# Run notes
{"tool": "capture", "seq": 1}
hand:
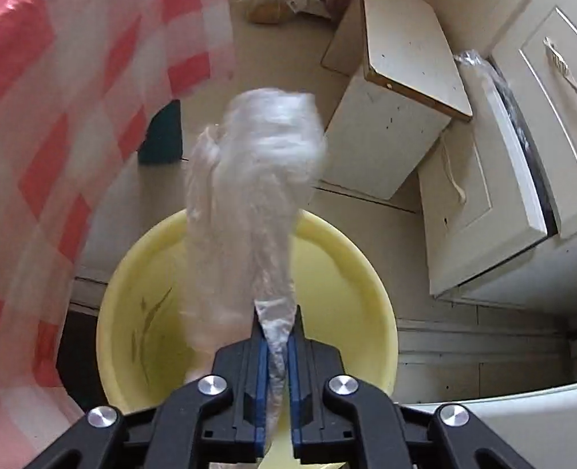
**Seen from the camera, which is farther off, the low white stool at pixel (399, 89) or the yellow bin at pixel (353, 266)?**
the low white stool

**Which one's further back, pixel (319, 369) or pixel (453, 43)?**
pixel (453, 43)

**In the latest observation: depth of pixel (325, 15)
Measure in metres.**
roughly 0.810 metres

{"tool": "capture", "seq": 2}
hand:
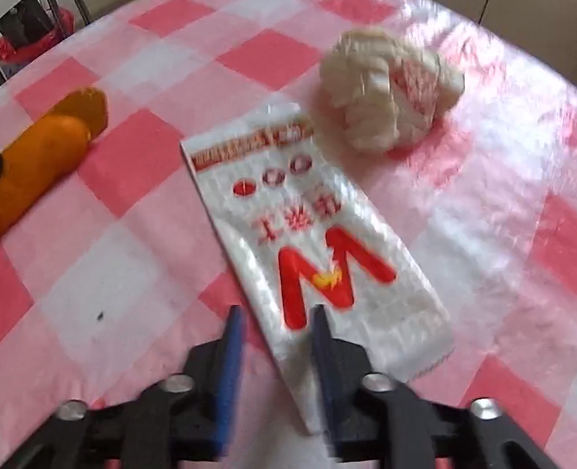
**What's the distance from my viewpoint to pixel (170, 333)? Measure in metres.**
roughly 0.125 metres

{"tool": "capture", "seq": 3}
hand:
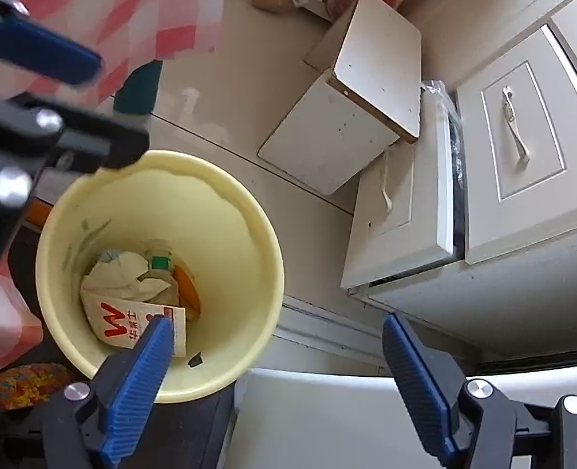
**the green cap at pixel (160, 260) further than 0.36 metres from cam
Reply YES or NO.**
YES

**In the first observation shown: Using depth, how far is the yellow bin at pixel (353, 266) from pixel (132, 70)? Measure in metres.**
roughly 0.244 metres

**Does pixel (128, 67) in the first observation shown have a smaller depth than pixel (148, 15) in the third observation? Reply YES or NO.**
YES

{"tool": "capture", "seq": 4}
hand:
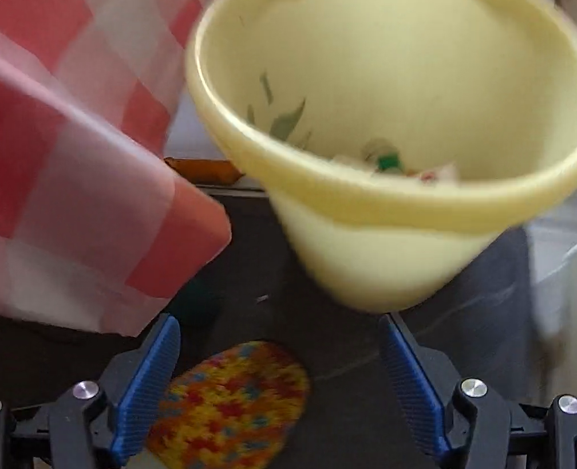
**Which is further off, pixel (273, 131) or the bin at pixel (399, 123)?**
the bin at pixel (399, 123)

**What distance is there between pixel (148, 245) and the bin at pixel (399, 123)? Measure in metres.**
roughly 0.256 metres

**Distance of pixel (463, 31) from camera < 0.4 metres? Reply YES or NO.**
YES

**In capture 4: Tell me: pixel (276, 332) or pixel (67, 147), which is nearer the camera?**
pixel (67, 147)

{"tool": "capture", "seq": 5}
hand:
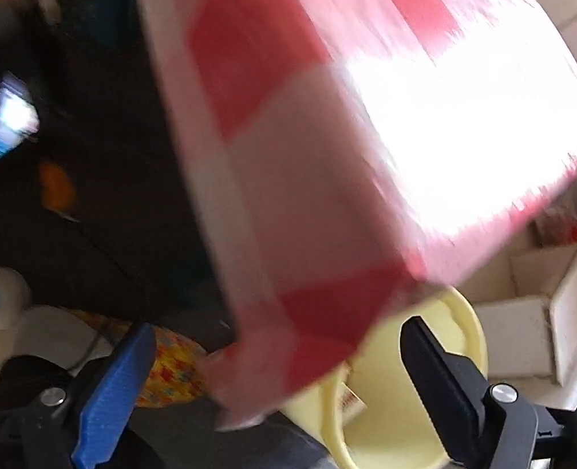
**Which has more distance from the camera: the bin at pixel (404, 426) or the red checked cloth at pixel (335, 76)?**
the bin

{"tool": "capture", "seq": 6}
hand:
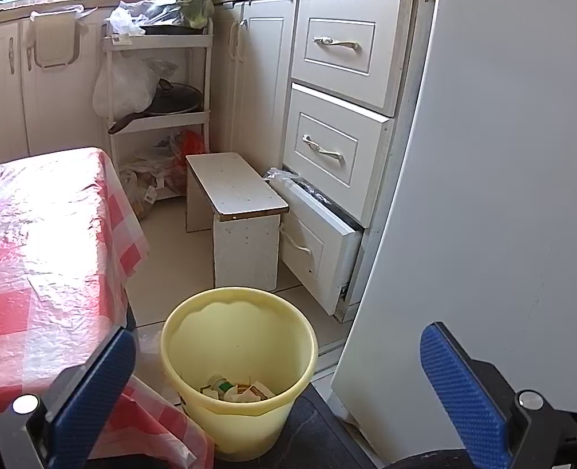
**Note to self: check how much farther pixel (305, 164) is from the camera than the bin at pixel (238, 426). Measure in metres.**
roughly 0.373 metres

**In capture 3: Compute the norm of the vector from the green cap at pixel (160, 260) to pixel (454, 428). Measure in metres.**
roughly 0.443 metres

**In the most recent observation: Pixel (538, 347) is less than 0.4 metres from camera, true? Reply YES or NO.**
YES

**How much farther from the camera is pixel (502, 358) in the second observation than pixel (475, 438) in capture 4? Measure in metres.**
0.066 metres

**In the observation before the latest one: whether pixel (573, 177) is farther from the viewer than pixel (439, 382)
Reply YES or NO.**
YES

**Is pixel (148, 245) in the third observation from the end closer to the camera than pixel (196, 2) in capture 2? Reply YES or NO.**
YES

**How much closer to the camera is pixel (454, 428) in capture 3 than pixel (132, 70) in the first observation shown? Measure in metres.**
0.185 metres

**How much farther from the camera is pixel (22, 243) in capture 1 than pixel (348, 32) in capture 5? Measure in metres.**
0.068 metres

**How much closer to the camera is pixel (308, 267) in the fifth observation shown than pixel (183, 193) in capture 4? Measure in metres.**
0.055 metres

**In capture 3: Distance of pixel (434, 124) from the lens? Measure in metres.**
roughly 0.484 metres

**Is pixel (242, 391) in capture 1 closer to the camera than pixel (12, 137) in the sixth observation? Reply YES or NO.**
YES

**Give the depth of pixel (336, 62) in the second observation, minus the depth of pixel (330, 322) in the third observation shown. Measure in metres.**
-0.463 metres

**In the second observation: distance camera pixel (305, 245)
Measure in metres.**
roughly 0.145 metres

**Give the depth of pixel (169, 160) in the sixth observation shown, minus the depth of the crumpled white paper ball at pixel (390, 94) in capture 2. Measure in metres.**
1.068 metres

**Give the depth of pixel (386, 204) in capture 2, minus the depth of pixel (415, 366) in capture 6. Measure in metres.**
-0.245 metres

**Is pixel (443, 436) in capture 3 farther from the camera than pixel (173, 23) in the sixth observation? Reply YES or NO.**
NO

